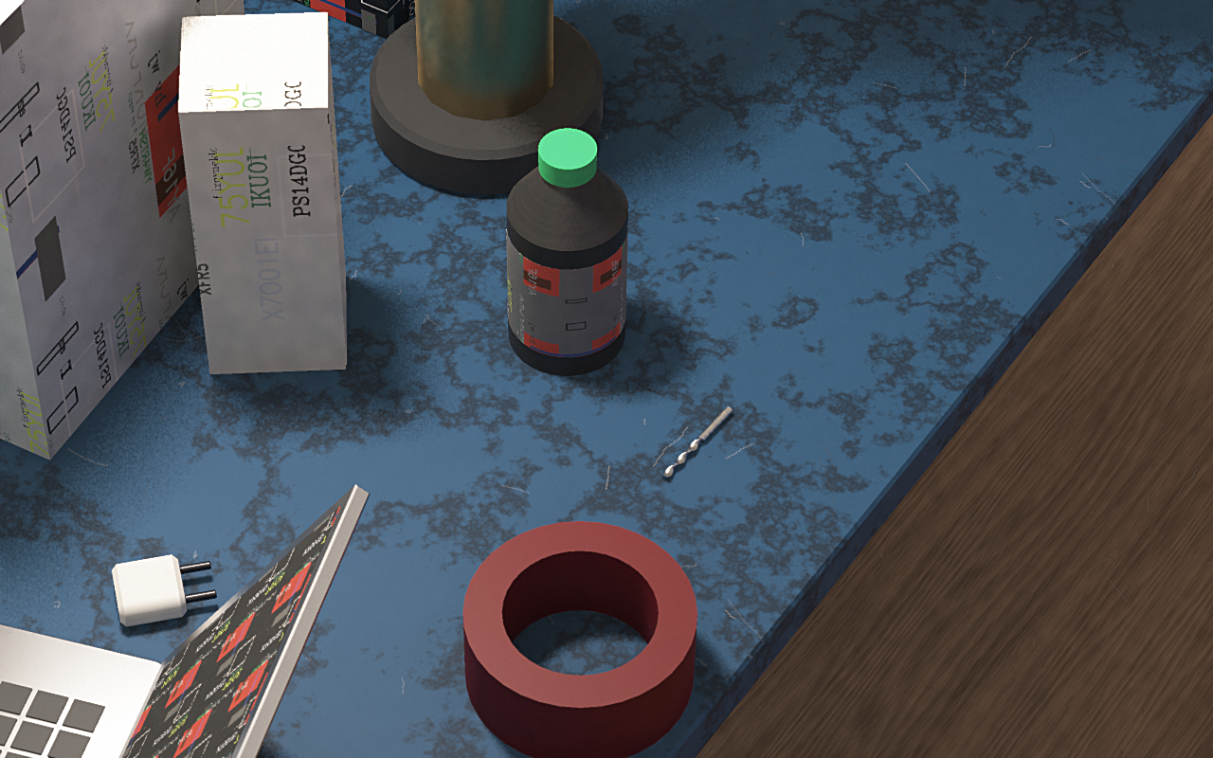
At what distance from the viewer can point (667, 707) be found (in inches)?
60.52

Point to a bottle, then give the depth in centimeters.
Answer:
(567, 260), 164.2 centimeters

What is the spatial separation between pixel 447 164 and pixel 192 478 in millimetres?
247

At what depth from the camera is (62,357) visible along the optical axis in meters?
1.634

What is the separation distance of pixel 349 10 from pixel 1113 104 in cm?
45.3

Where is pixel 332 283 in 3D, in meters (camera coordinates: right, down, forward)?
(-0.143, -0.050, 1.659)

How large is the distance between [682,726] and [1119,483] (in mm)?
1042

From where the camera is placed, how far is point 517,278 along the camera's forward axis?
167.1 cm

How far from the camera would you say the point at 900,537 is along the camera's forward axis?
2.487 meters

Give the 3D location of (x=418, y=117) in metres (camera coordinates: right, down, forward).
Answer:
(-0.106, -0.148, 1.791)

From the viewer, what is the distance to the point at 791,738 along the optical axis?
235.9cm

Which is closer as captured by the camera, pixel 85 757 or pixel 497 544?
pixel 85 757

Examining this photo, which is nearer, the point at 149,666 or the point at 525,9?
the point at 149,666

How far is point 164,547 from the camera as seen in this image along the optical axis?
1.627m

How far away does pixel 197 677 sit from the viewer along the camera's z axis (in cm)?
147.1

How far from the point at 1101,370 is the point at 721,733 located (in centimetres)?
48.6

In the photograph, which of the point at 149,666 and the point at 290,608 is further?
the point at 149,666

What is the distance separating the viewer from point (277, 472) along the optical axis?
166.2 centimetres
